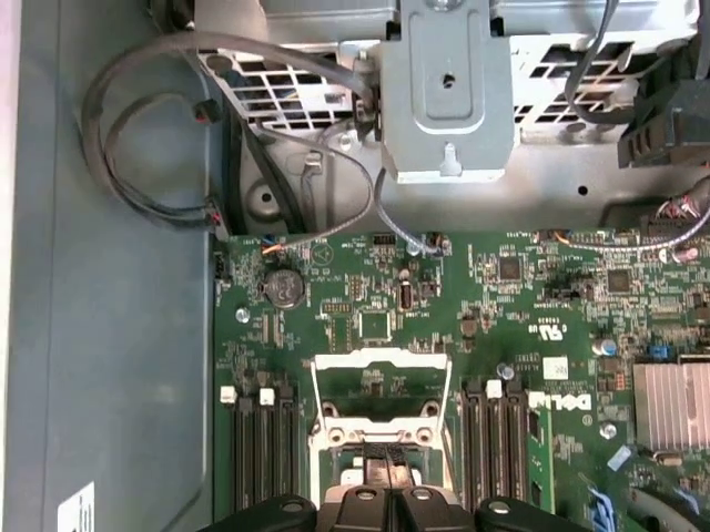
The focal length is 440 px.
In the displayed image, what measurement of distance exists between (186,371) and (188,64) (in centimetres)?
15.4

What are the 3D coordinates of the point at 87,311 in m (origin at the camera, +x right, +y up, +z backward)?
(-0.086, -0.013, -0.140)

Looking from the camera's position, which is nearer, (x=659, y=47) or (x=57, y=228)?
(x=57, y=228)

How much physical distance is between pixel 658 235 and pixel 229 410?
24.8 centimetres

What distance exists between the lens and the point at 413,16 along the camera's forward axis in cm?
16.5

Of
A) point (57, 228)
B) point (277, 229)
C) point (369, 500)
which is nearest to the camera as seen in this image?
point (369, 500)

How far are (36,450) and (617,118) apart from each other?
26.4 centimetres

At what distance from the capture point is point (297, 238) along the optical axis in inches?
9.61

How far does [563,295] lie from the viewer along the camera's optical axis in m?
0.227

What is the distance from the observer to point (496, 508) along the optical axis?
4.01 inches

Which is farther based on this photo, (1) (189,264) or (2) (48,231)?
(1) (189,264)

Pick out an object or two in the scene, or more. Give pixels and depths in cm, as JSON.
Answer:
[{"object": "finned heatsink", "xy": [672, 405], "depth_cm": 21.8}, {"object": "cpu cover", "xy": [381, 360], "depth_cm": 23.6}, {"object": "drive cage", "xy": [448, 89], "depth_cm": 16.2}]

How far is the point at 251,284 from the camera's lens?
24.3cm

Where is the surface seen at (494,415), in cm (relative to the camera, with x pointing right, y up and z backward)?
(7.3, -7.5, -22.9)

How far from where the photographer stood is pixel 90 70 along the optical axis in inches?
5.70

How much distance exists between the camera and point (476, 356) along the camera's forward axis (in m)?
0.235

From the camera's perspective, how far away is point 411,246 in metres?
0.238

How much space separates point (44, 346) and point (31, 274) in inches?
0.81
